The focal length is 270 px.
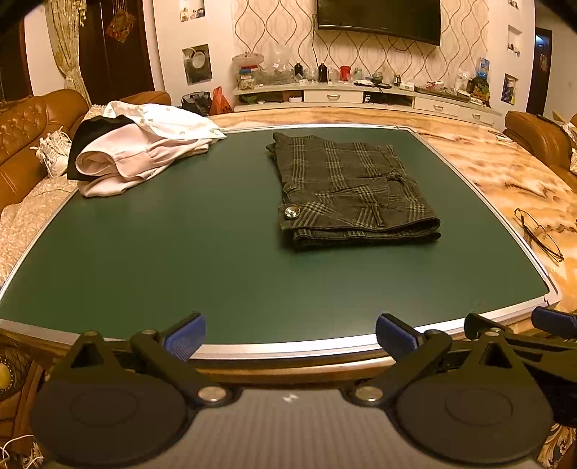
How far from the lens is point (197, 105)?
192.8 centimetres

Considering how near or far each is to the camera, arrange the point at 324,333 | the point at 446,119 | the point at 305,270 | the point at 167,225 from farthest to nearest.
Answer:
1. the point at 446,119
2. the point at 167,225
3. the point at 305,270
4. the point at 324,333

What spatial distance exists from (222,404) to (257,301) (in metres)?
0.196

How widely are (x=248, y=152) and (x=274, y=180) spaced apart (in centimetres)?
14.4

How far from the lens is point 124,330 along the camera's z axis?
224 mm

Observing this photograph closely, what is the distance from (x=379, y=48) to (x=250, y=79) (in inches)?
45.28

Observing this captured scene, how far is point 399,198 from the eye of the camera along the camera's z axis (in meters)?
0.336

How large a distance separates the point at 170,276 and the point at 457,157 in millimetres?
637

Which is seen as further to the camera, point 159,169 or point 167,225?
point 159,169

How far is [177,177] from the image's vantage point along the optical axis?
44.8cm

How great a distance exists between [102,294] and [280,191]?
284mm

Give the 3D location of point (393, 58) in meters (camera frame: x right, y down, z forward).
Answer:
(0.893, -1.664, 1.786)

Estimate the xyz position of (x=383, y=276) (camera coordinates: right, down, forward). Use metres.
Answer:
(0.095, 0.029, 0.265)

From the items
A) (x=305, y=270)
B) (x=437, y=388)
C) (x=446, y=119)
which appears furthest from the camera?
(x=446, y=119)

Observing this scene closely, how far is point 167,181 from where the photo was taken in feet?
1.448

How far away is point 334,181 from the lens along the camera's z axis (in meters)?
0.378

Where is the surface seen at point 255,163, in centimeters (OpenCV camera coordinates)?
(-6.6, -15.3, 46.7)

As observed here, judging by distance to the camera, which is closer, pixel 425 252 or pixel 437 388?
pixel 437 388

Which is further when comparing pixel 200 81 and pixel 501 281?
pixel 200 81

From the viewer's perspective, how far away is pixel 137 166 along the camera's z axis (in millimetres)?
441

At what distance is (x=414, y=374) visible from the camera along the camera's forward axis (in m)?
0.065

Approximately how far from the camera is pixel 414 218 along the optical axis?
284 mm

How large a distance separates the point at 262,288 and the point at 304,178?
0.205 metres
